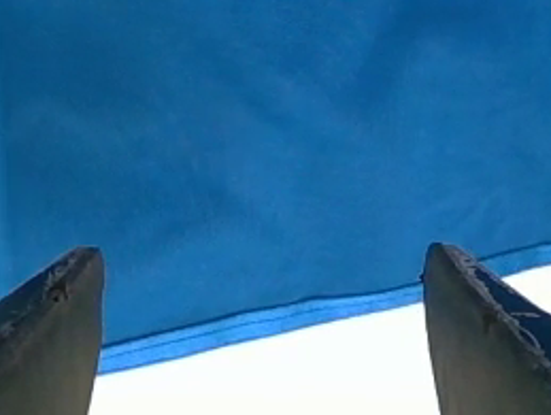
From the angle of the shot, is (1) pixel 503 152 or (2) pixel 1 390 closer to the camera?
(2) pixel 1 390

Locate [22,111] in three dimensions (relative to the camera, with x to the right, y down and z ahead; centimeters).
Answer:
(-5.5, -2.1, 17.8)

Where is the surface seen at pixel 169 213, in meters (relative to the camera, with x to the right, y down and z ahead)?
(-0.027, 0.001, 0.206)

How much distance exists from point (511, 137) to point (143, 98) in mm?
125

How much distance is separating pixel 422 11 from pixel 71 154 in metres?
0.104

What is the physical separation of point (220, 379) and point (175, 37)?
0.096 metres

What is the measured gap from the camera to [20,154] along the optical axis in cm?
18.1

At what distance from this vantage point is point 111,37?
183mm

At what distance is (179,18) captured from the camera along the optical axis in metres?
0.190

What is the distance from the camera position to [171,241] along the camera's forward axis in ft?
0.684

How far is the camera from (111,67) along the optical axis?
7.30 inches

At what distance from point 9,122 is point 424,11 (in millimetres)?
115

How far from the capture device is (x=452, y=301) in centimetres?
13.1

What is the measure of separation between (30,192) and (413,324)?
13.3 centimetres

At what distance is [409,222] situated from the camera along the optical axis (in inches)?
9.81

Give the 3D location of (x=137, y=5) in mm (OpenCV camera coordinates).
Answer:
(-31, -46, 184)

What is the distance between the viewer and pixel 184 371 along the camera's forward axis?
0.224 metres

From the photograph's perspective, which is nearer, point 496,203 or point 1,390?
point 1,390

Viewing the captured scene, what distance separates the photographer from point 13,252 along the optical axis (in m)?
0.188

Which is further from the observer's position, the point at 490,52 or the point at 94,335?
the point at 490,52

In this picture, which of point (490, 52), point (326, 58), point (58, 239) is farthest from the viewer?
point (490, 52)

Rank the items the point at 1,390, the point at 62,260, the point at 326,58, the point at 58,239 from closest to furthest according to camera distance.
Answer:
the point at 1,390, the point at 62,260, the point at 58,239, the point at 326,58

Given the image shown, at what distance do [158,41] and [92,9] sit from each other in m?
0.017
